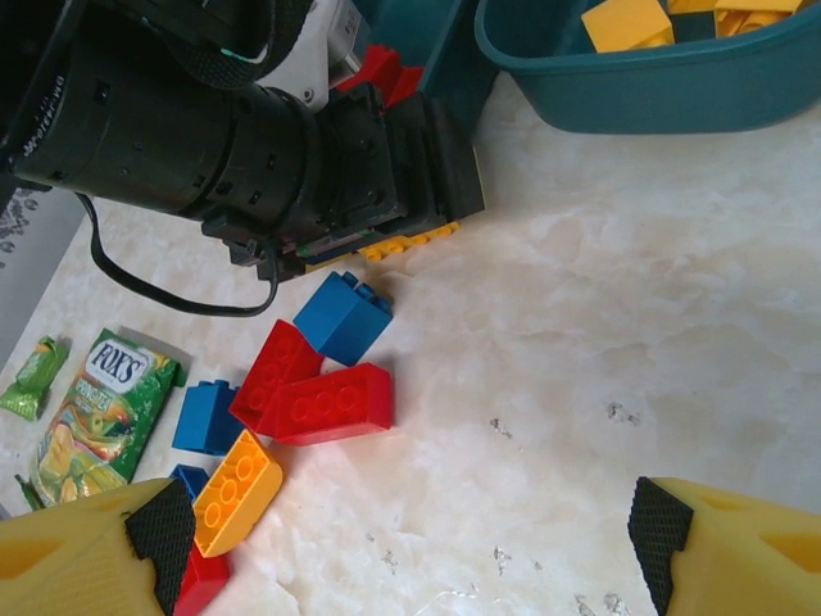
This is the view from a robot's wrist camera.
<question>The snack packet at column 96, row 417: still ahead of the fingertips after they advance 40 cm in the direction they face? Format: JSON</question>
<answer>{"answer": false}</answer>
<question>How far to the left or right of where the gripper is pointing is the snack packet at column 96, row 417 in cm? Format: JSON Count right as positive.</question>
<answer>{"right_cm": -23.2}</answer>
